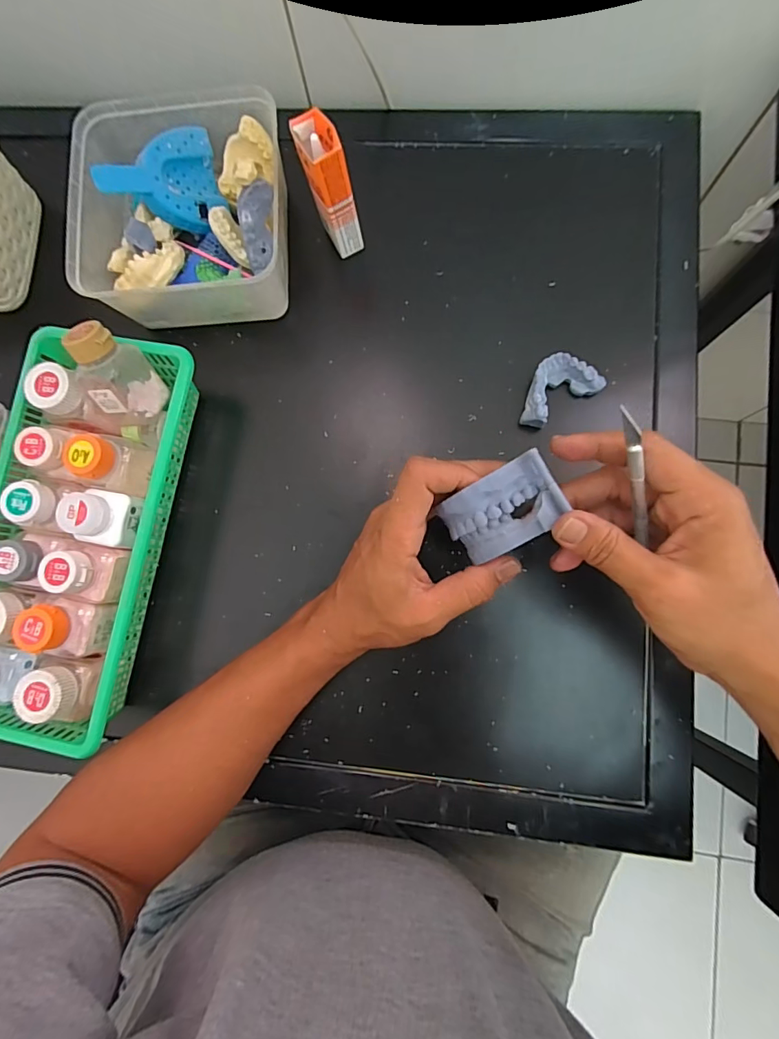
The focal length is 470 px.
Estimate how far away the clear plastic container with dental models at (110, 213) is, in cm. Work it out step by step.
Endpoints: (178, 95), (178, 329)
Physical size ≈ 19.4 cm
Apparent size = 329 − 95 = 234 px
Depth = focal length × physical size ÷ apparent size = 470 × 19.4 ÷ 234 = 39.0 cm
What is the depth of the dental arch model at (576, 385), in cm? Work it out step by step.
Endpoints: (519, 425), (602, 375)
Physical size ≈ 7.7 cm
Apparent size = √((602 − 519)² + (425 − 375)²) = 97 px
Depth = focal length × physical size ÷ apparent size = 470 × 7.7 ÷ 97 = 37.3 cm
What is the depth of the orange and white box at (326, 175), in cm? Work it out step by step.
Endpoints: (305, 111), (357, 254)
Physical size ≈ 11.9 cm
Apparent size = √((357 − 305)² + (254 − 111)²) = 152 px
Depth = focal length × physical size ÷ apparent size = 470 × 11.9 ÷ 152 = 36.8 cm
